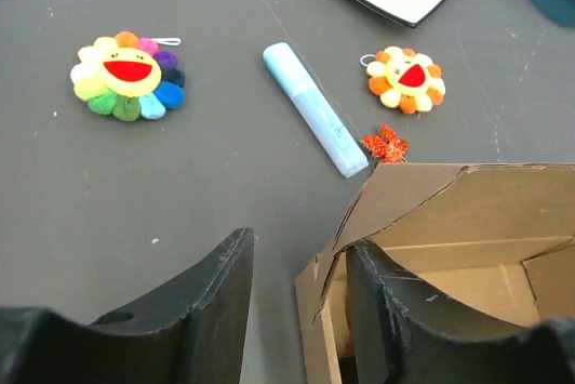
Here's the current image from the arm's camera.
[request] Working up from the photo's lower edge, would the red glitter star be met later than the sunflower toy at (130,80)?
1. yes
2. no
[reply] 2.
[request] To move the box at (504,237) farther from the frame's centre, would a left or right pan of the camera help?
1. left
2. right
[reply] 1.
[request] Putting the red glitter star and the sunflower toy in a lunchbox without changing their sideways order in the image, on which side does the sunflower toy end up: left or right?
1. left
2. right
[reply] 1.
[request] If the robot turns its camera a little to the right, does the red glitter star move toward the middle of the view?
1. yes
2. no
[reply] 1.
